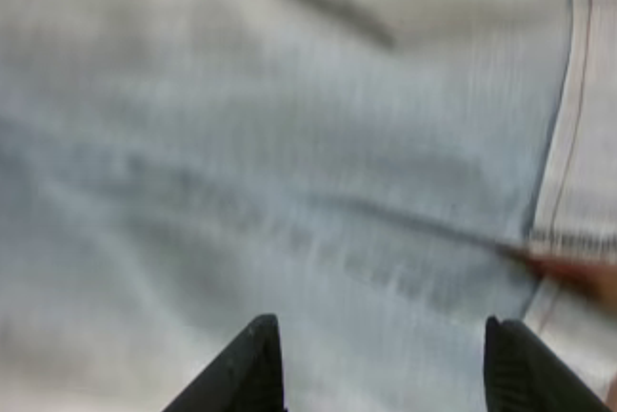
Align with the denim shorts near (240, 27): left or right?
I'm going with left.
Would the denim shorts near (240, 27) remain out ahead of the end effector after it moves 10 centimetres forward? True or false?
True
